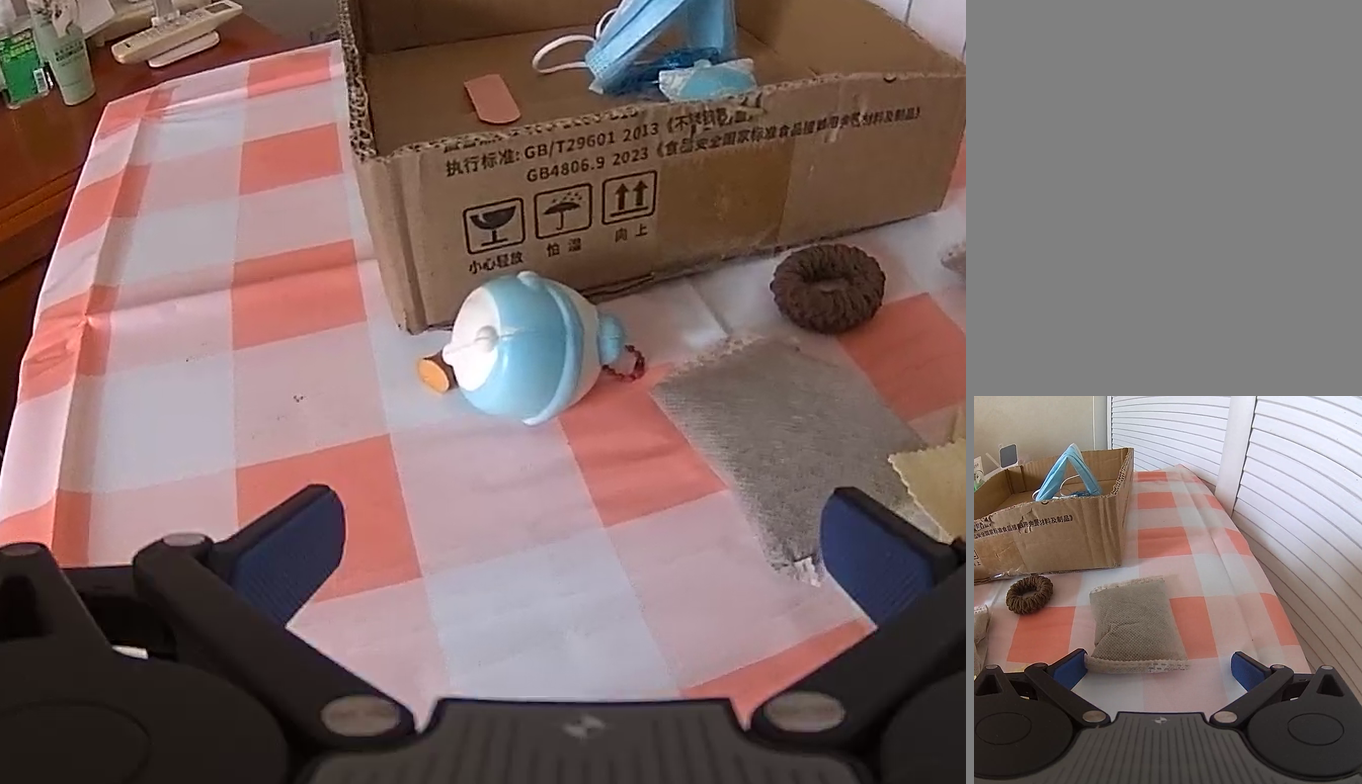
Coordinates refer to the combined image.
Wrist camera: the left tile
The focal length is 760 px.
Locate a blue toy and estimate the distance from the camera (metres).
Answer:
[526, 360], 0.222 metres

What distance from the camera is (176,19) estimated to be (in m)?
0.64

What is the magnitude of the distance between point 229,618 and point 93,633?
17mm

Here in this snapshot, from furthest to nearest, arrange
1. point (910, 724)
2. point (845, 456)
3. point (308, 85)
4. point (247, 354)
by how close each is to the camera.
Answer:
point (308, 85) > point (247, 354) > point (845, 456) > point (910, 724)

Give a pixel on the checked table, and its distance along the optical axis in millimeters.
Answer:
(207, 285), 312 millimeters

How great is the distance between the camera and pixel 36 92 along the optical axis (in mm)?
619

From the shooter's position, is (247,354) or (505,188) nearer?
(505,188)

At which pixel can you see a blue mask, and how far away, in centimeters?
(651, 1), 33.0 centimeters

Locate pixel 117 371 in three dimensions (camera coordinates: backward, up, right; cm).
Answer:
(-28.2, 0.5, -14.9)

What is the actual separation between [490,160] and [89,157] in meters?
0.33

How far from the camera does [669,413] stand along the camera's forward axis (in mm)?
240

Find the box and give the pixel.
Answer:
(694, 188)

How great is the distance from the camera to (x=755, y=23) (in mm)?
410

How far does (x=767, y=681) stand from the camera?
0.18 meters

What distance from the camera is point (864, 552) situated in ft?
0.37

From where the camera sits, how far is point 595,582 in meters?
0.21

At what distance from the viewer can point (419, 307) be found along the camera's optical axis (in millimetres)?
268

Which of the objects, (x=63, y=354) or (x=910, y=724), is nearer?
(x=910, y=724)

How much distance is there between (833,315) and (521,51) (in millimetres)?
262

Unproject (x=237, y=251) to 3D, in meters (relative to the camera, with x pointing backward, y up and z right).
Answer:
(-0.328, 0.061, -0.113)

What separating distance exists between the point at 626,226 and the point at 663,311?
37 mm
